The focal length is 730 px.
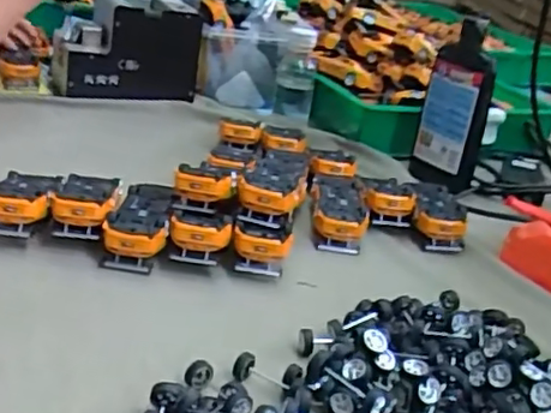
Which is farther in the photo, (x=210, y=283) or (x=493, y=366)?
(x=210, y=283)

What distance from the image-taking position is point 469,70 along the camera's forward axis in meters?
0.822

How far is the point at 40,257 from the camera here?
625 mm

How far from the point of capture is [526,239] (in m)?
0.696

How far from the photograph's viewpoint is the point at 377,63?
102.4cm

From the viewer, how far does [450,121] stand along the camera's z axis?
2.877 ft

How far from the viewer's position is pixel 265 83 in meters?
1.079

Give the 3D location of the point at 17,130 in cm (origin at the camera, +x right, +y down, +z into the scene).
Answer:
(-29.8, -8.8, 84.9)

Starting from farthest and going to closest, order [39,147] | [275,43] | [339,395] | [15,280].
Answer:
[275,43]
[39,147]
[15,280]
[339,395]

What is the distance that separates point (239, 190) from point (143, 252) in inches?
3.93

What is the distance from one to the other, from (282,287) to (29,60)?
532 millimetres

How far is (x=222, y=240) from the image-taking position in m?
0.626

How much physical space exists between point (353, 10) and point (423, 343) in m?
0.629

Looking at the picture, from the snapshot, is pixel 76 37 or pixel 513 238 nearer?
pixel 513 238

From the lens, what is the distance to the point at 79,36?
0.968 meters

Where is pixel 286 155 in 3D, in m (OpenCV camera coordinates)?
(0.012, -0.058, 0.829)

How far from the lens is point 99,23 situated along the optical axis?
986 mm

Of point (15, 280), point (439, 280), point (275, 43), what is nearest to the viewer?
point (15, 280)

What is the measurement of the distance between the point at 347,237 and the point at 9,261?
0.309 meters

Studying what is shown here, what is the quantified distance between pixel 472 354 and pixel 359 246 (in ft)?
0.684

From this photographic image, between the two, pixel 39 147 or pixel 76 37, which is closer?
pixel 39 147

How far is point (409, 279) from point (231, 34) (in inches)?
19.80

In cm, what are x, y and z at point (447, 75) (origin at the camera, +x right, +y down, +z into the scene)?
(20.3, -15.5, 85.0)
